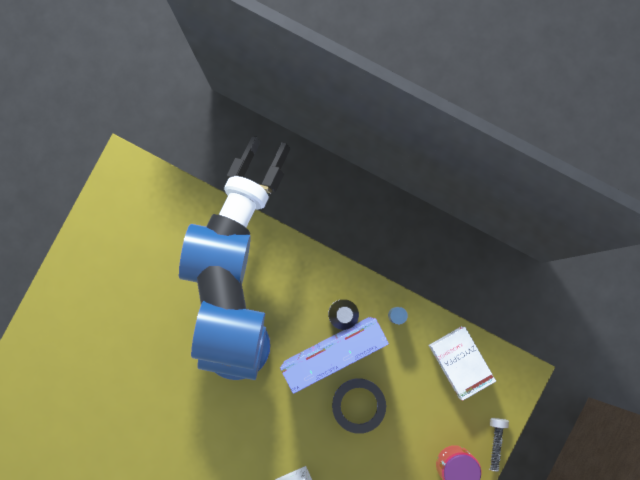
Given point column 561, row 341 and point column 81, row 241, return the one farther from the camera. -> Point column 561, row 341
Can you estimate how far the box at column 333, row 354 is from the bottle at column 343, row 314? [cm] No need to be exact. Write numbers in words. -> Nine centimetres
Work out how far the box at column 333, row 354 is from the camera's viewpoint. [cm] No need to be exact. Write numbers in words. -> Two hundred eight centimetres
